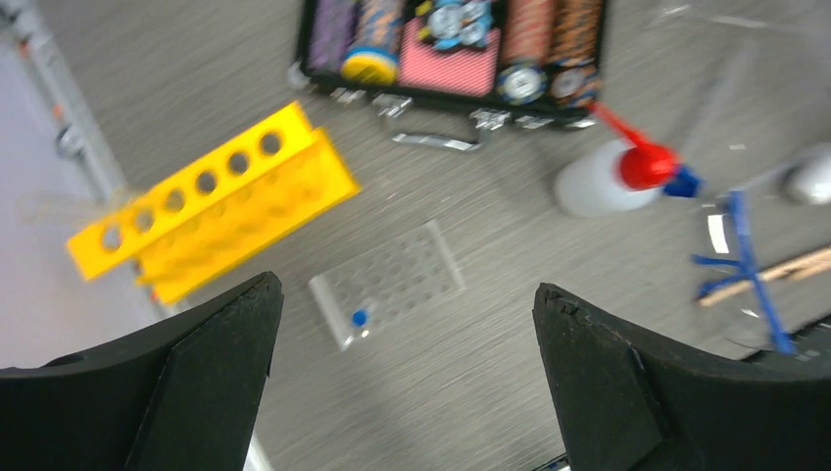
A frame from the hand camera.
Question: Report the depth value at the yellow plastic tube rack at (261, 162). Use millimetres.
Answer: about 353mm

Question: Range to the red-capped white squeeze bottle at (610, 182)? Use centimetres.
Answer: about 33.0cm

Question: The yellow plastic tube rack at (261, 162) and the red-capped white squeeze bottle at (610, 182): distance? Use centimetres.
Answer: about 28.3cm

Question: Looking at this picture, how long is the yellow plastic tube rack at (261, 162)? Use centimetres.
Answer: about 23.1cm

